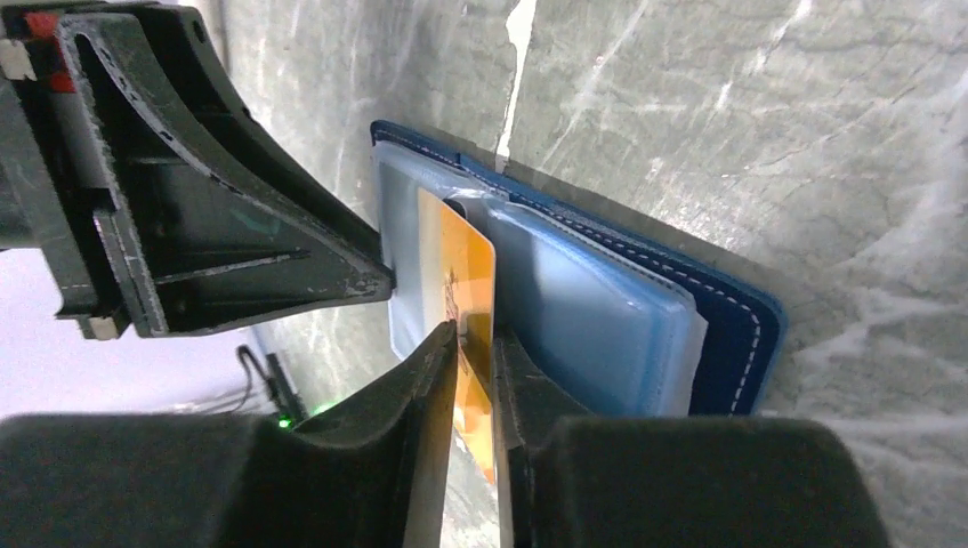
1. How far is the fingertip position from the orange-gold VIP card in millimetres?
It's 27 mm.
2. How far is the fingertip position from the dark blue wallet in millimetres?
It's 80 mm.
